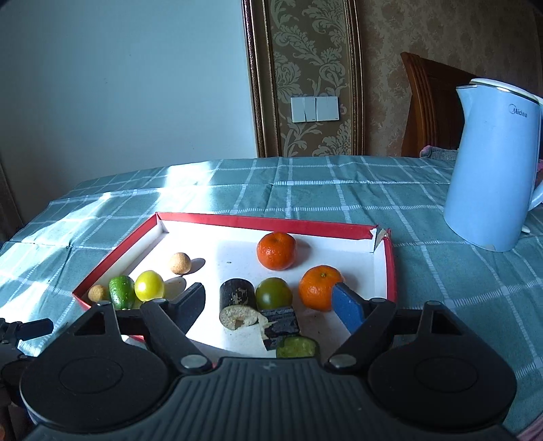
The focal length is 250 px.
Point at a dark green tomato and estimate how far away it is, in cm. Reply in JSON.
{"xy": [273, 292], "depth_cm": 21.6}
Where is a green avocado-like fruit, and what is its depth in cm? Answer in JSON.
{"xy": [121, 292], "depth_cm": 22.9}
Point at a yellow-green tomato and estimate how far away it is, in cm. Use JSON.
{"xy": [149, 286], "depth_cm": 23.4}
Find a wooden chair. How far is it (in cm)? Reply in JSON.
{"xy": [431, 109], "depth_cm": 78.3}
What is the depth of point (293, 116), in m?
0.804
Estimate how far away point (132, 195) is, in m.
0.528
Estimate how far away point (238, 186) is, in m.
0.500
